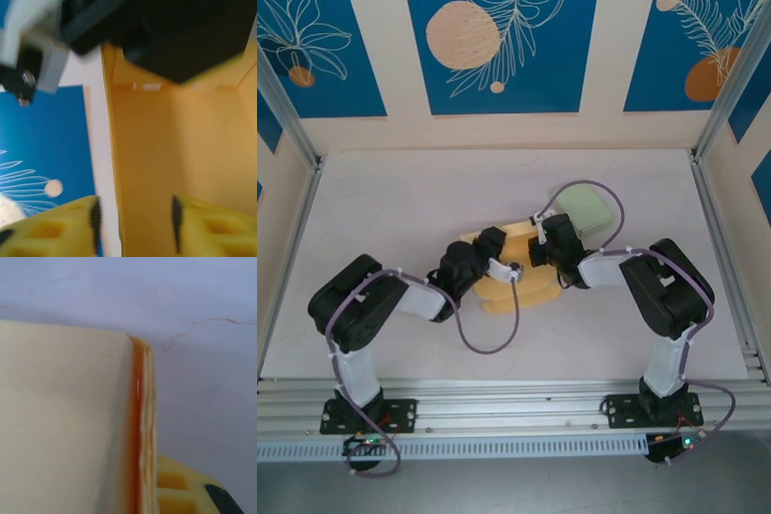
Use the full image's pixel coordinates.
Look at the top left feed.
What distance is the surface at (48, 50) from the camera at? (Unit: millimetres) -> 99 mm.
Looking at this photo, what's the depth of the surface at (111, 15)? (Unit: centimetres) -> It's 5.3 cm away.
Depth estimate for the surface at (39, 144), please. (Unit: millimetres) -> Close to 470 mm.
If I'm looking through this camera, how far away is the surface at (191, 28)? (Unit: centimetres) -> I'd estimate 7.1 cm.
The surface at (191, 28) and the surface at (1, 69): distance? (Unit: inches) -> Roughly 3.4 in in a straight line.
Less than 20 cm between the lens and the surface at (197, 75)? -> Yes.
